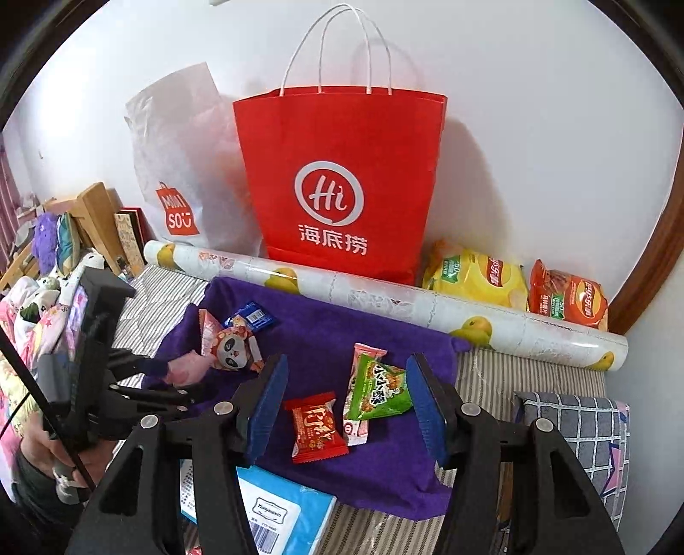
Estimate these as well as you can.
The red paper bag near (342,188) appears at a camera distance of 268 millimeters.
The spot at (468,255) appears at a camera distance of 359 millimeters.
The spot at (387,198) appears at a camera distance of 262 millimeters.
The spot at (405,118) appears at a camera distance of 196 millimeters.
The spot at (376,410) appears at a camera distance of 231 millimeters.
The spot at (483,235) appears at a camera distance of 379 millimeters.
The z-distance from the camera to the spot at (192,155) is 263 millimeters.
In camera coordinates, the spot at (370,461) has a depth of 222 millimeters.
